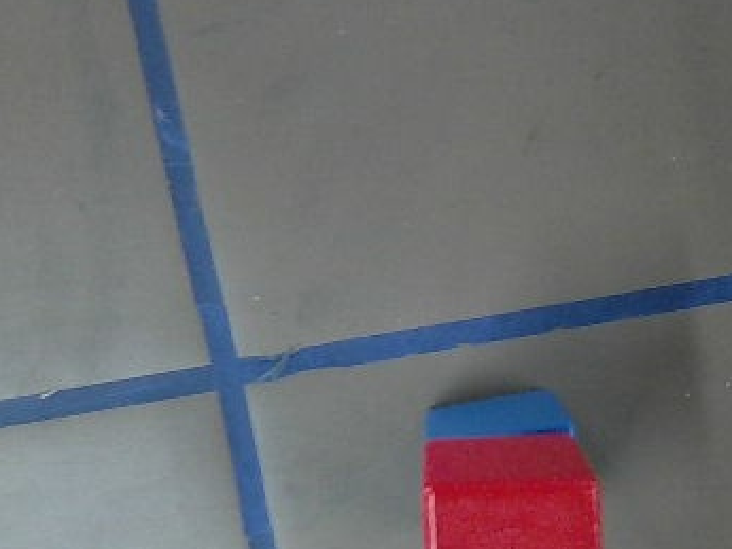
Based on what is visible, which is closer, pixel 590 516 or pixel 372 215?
pixel 590 516

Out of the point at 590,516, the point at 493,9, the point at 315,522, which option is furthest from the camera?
the point at 315,522

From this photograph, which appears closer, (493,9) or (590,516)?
(590,516)

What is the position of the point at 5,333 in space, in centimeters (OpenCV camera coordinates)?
(-12.7, 2.2, 36.6)

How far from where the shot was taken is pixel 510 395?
355 millimetres

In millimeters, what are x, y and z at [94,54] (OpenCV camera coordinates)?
(-92, -75, 354)

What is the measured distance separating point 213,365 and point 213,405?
1.5cm

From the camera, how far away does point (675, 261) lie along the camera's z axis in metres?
0.349

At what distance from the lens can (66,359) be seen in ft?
1.201

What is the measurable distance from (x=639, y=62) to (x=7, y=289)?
9.32 inches

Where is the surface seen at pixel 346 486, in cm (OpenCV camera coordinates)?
(-0.7, 7.9, 36.5)

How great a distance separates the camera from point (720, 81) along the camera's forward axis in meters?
0.341

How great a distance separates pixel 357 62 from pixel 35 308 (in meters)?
0.144

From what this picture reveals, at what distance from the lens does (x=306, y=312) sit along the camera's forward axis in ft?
1.178

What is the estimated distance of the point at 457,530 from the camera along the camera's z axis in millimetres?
262

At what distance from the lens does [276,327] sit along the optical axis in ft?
1.182

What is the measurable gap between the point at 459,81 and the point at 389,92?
25 millimetres

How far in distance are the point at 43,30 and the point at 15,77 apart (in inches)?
0.73

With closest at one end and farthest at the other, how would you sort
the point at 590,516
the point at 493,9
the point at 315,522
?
1. the point at 590,516
2. the point at 493,9
3. the point at 315,522

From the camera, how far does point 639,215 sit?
34.8 centimetres

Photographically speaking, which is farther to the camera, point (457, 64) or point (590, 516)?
point (457, 64)

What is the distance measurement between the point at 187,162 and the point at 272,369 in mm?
79

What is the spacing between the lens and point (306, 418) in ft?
1.191
